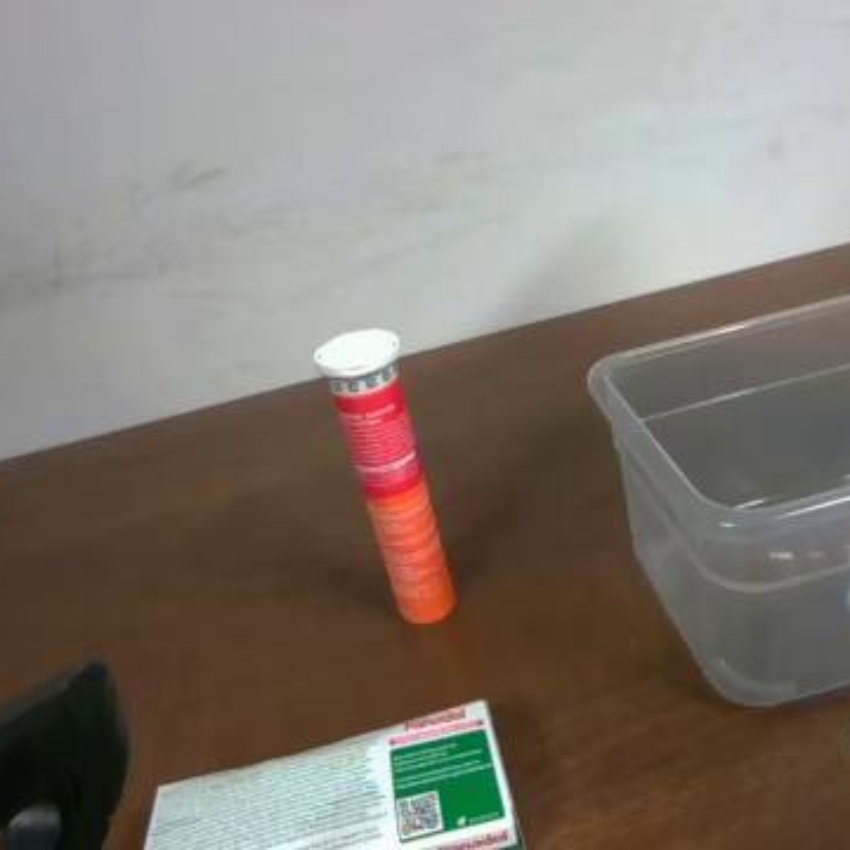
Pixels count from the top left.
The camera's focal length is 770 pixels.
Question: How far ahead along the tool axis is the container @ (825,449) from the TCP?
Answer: ~0.27 m.

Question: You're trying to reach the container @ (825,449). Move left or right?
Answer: Right.

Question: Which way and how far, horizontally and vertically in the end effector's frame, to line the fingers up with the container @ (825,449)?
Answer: Right 0.16 m, down 0.11 m.

